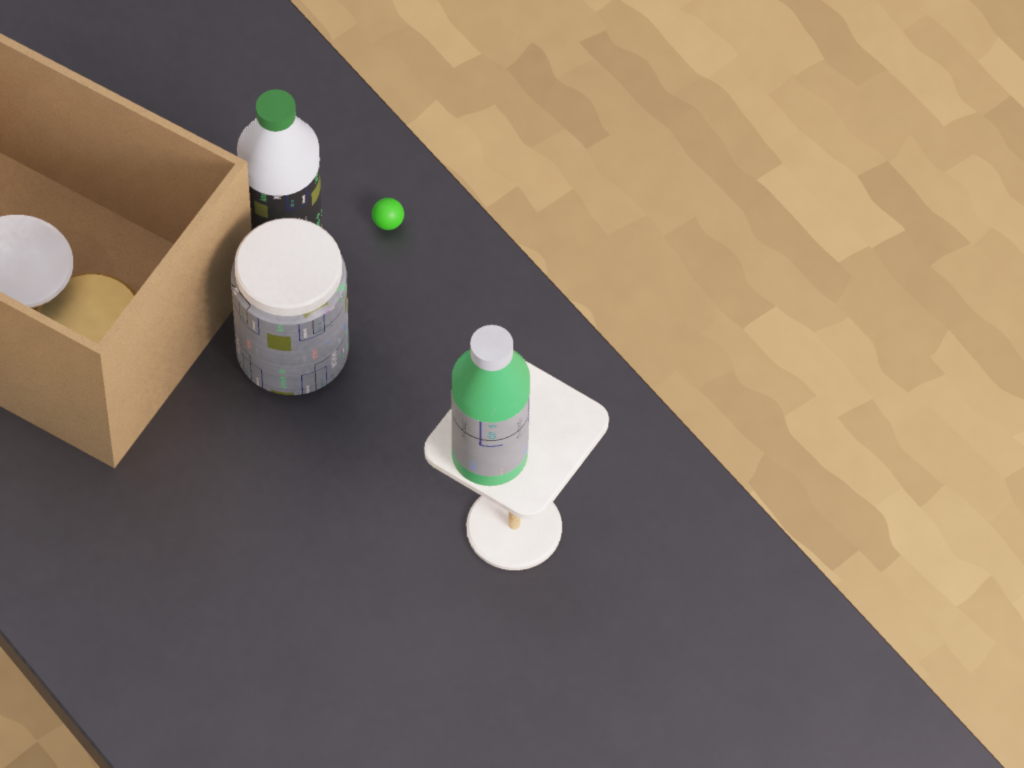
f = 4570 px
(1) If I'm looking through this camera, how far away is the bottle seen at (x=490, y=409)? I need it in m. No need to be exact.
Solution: It's roughly 3.3 metres from the lens.
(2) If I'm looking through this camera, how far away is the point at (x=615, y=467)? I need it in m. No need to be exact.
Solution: It's roughly 3.5 metres from the lens.
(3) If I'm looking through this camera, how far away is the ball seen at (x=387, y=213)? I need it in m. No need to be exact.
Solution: It's roughly 3.6 metres from the lens.
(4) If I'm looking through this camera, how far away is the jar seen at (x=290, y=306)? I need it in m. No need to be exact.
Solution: It's roughly 3.4 metres from the lens.
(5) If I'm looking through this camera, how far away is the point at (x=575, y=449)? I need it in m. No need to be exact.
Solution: It's roughly 3.4 metres from the lens.
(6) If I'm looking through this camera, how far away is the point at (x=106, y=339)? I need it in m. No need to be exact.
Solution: It's roughly 3.4 metres from the lens.
